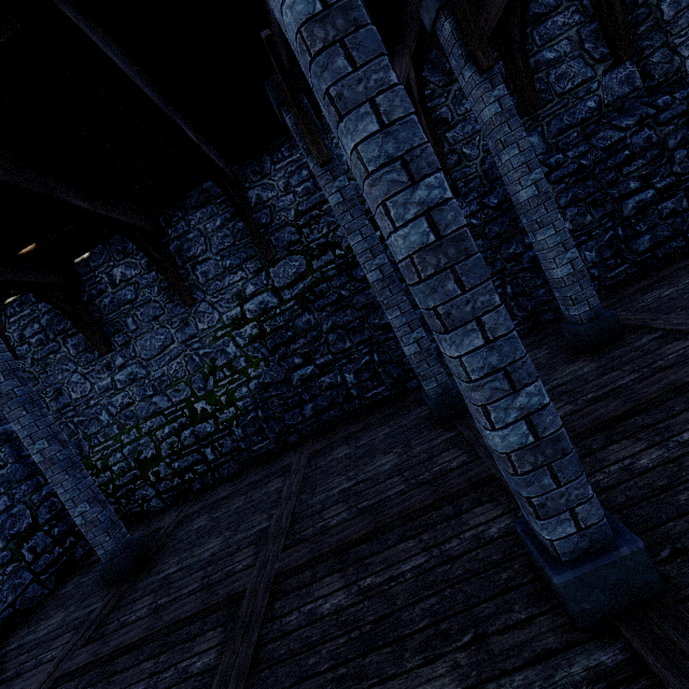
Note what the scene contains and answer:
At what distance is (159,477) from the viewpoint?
27.4ft

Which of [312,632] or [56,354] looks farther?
[56,354]

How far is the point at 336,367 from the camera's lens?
300 inches

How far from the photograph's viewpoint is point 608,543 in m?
1.98

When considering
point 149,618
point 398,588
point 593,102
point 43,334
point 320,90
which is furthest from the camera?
point 43,334

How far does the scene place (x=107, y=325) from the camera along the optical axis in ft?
25.8

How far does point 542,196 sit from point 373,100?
4189mm

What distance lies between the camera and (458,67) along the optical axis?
15.8 ft

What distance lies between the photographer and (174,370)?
7977 mm

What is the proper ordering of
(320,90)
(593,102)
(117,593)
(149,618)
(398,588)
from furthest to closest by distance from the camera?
(593,102), (117,593), (149,618), (398,588), (320,90)

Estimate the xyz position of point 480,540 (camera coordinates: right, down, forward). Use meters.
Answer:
(1.16, 1.67, 2.93)

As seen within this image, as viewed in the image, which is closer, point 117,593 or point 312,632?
point 312,632

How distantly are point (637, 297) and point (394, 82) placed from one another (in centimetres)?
649

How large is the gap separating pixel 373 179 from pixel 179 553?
6412 millimetres

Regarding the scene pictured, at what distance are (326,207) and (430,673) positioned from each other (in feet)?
24.0

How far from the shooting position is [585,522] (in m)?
1.96

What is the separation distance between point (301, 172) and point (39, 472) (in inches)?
352

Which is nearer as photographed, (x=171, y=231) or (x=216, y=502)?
(x=216, y=502)

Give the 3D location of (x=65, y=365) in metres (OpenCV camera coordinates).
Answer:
(-6.51, 0.49, 8.02)

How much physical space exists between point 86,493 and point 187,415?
8.50 feet

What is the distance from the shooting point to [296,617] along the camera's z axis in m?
3.16

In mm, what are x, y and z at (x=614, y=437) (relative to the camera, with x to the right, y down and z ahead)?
(2555, 882, 3264)

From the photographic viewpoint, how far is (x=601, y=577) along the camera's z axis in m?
1.93
